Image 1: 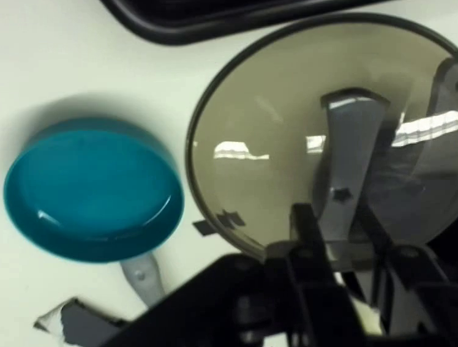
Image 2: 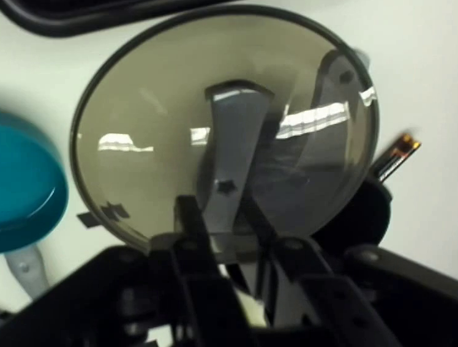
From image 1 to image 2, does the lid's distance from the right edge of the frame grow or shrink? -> grow
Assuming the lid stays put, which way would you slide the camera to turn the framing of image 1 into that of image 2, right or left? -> right
